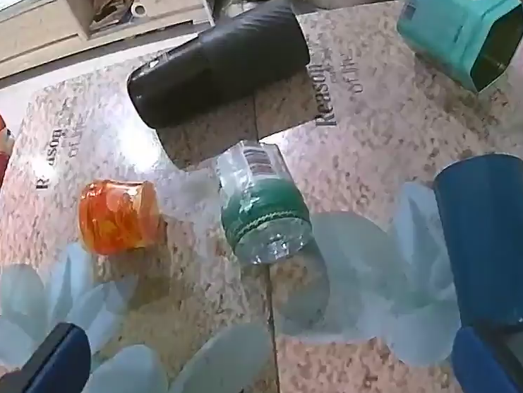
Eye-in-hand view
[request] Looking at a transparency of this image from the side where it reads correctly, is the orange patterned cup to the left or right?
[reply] Left
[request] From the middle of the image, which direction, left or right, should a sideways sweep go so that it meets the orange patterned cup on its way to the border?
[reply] Left
